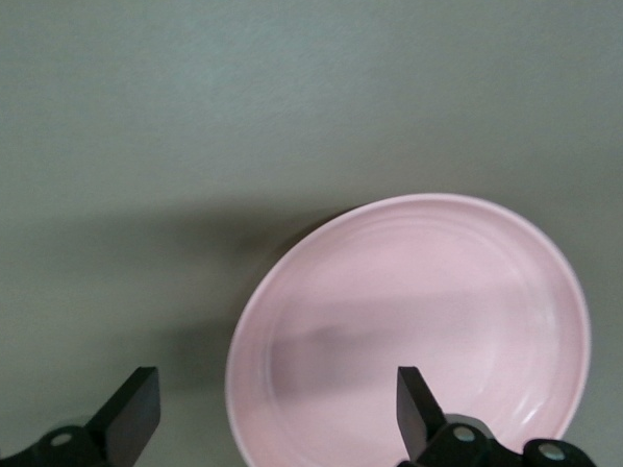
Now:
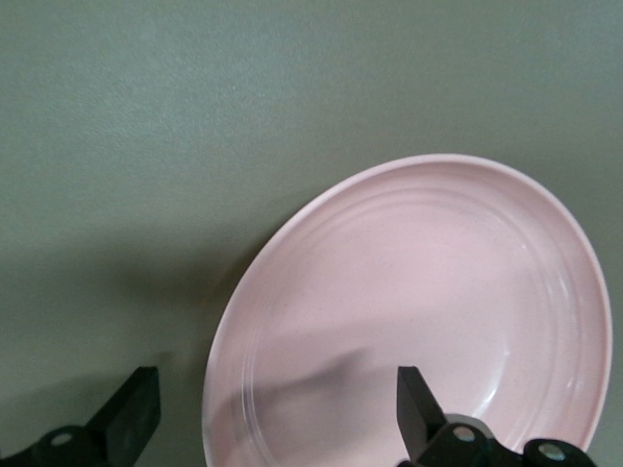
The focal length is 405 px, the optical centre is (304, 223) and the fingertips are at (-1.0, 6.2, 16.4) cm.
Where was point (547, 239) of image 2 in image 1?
[536, 268]
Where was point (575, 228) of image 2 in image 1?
[561, 263]
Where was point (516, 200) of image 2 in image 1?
[510, 234]
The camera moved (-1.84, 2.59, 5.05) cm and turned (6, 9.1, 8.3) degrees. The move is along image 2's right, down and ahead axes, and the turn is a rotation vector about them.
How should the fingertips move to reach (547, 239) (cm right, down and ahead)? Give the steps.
Match in image 1: (536, 268)
Lens distortion: small
With the camera's turn undone = (536, 268) rotated by (-6, -9.1, -8.3) degrees = (466, 279)
Disparity in x = 466 - 547 = -81 px
Pixels from centre = 466 - 304 = 162 px
Depth = (focal length · move right - pixels from centre · move ahead) / disparity = (405 · (-1.84) - 162 · 5.05) / (-81) = (-745.2 - 818.1) / (-81) = -1563.3 / (-81) = 19.3 cm
Right of the camera = (x - centre x) · depth / focal length = (547 - 304) · 19.3 / 405 = 11.6 cm
Down from the camera = (y - centre y) · depth / focal length = (239 - 223) · 19.3 / 405 = 0.8 cm
Offset = (right, down, depth) - fingertips = (11.6, 0.8, 19.3) - (-1.0, 6.2, 16.4) = (12.6, -5.4, 2.9) cm
Would the fingertips close on that exact spot? no
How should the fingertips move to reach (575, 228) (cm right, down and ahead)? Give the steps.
Match in image 1: (561, 263)
Lens distortion: small
With the camera's turn undone = (561, 263) rotated by (-6, -9.1, -8.3) degrees = (486, 271)
Disparity in x = 486 - 575 = -89 px
Pixels from centre = 486 - 304 = 182 px
Depth = (focal length · move right - pixels from centre · move ahead) / disparity = (405 · (-1.84) - 182 · 5.05) / (-89) = (-745.2 - 919.1) / (-89) = -1664.3 / (-89) = 18.7 cm
Right of the camera ≈ 12.7 cm
Down from the camera ≈ 0.3 cm
Offset = (right, down, depth) - fingertips = (12.7, 0.3, 18.7) - (-1.0, 6.2, 16.4) = (13.7, -5.9, 2.3) cm
Would the fingertips close on that exact spot? no
